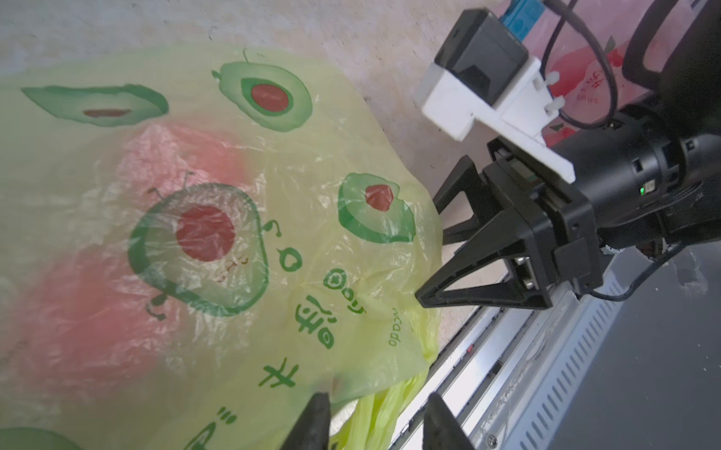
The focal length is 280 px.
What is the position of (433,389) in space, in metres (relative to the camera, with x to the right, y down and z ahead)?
(0.064, 0.134, 0.239)

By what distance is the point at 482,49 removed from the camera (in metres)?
0.126

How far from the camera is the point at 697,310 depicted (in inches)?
16.10

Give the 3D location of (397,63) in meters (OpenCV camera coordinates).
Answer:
(0.045, -0.181, 0.347)

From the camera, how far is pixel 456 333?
0.880 ft

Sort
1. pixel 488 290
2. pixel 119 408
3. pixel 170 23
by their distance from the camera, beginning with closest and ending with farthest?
pixel 119 408 → pixel 488 290 → pixel 170 23

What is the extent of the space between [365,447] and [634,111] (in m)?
0.238

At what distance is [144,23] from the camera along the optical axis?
0.253 metres

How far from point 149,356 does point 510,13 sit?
238mm

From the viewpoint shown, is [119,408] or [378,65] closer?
[119,408]

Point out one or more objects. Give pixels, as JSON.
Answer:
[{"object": "bunched handle strands", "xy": [370, 415]}, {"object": "apple", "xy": [85, 306]}]

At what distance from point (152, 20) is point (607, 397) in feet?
1.881

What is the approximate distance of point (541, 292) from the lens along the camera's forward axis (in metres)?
0.161

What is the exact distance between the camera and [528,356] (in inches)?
11.17

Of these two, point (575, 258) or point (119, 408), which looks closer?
point (119, 408)

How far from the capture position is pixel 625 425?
0.297 m

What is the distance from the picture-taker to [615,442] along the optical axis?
0.285 metres

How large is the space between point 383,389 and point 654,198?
7.28 inches
